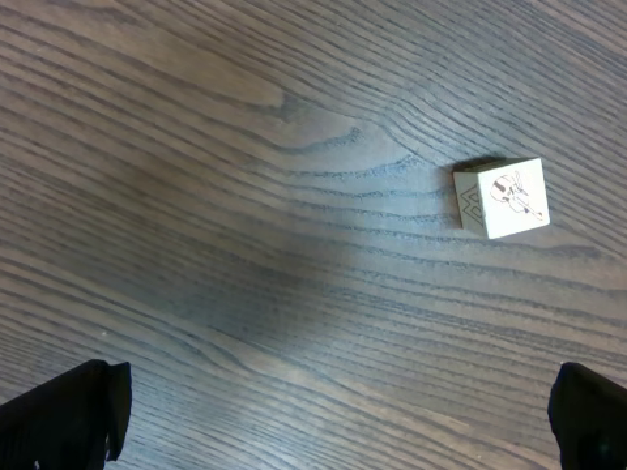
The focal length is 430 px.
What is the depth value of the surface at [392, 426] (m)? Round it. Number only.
0.23

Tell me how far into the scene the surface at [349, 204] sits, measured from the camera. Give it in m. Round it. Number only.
0.21

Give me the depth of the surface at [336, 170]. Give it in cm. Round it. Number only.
21

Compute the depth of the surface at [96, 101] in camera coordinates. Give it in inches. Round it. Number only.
8

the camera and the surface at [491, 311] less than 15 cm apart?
No

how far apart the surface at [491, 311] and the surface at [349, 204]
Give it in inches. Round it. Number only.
4

